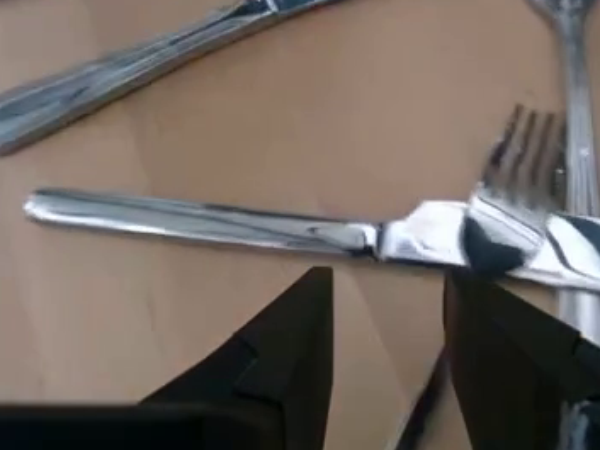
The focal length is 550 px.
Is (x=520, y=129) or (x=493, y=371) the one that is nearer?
(x=493, y=371)

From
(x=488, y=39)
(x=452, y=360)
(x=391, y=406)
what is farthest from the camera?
(x=488, y=39)

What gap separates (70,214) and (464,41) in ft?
0.447

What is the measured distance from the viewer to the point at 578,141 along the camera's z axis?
15.3cm

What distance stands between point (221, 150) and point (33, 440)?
5.77 inches

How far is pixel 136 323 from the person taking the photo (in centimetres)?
16.8

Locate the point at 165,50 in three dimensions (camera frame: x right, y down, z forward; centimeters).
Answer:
(-4.5, -6.0, 18.8)

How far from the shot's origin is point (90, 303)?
172 millimetres

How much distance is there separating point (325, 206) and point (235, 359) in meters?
0.100

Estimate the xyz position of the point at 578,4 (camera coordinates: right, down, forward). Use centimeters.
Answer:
(8.7, -6.9, 16.3)

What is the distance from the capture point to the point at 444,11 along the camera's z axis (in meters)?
0.175

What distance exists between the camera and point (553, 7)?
166mm

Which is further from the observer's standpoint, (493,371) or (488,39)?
(488,39)

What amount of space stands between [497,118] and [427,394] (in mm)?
83

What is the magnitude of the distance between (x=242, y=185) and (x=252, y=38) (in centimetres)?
5.4

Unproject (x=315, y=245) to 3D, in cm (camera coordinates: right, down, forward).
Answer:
(0.5, 0.6, 15.8)

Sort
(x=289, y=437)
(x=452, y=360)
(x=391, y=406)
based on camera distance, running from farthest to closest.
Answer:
(x=391, y=406), (x=452, y=360), (x=289, y=437)

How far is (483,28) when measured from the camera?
17.1 centimetres

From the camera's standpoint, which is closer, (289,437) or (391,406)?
(289,437)

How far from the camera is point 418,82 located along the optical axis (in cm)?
17.0

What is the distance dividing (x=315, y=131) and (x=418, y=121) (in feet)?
0.106

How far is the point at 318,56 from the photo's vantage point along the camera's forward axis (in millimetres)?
180

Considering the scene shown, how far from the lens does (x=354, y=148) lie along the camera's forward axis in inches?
6.64
